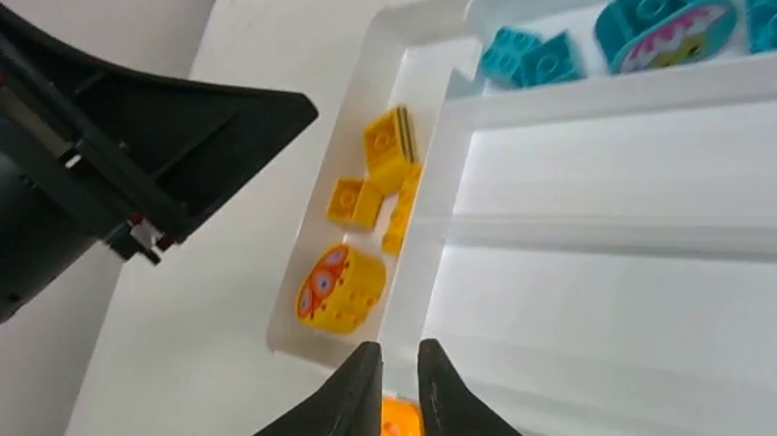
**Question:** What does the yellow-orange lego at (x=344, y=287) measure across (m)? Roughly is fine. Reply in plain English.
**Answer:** 0.05 m or so.

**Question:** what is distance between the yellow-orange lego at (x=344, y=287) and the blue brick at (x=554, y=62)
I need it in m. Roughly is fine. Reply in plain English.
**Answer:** approx 0.19 m

